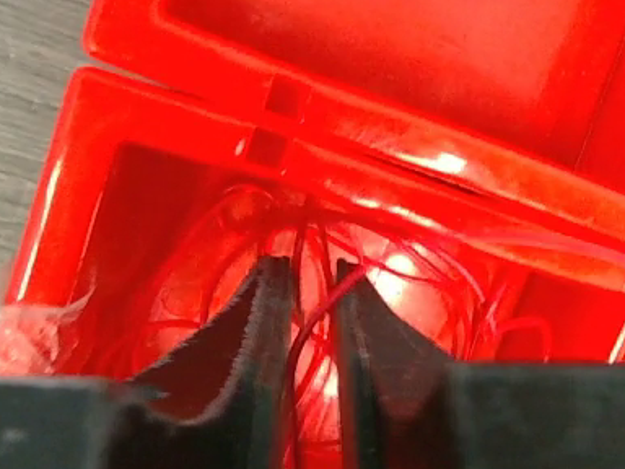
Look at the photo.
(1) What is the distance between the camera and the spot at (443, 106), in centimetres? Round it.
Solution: The depth is 20 centimetres.
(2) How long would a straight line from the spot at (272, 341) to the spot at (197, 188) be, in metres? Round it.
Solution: It comes to 0.10 metres.
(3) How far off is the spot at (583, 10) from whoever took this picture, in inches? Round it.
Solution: That's 8 inches.
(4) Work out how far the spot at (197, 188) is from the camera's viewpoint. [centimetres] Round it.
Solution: 19 centimetres or so.
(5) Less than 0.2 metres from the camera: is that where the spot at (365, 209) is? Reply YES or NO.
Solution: YES.
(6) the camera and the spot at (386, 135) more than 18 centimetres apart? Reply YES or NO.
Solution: NO.
